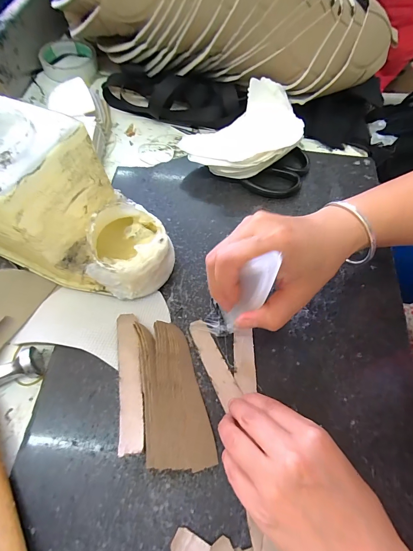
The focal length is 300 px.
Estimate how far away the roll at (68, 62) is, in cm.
51.2
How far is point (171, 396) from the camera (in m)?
0.256
